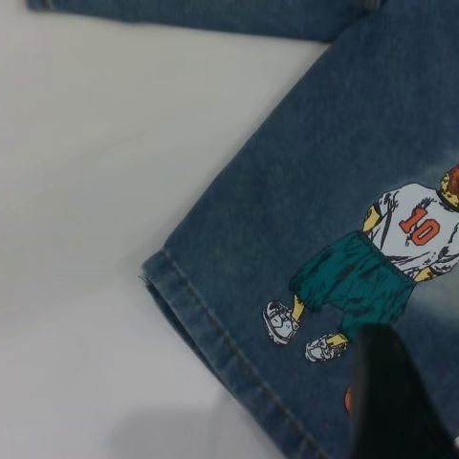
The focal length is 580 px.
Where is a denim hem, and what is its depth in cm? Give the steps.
Position in the image: (175, 292)
Opposite edges: (217, 375), (243, 354)
Apparent span = sqrt((243 - 217)^2 + (375 - 354)^2) = 33 px
True span ≈ 1.9 cm
Distance from the camera = focal length * true span / apparent span = 580 * 1.9 / 33 = 33.4 cm
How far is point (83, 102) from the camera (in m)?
0.382
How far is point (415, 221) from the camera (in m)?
0.371
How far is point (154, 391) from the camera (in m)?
0.338
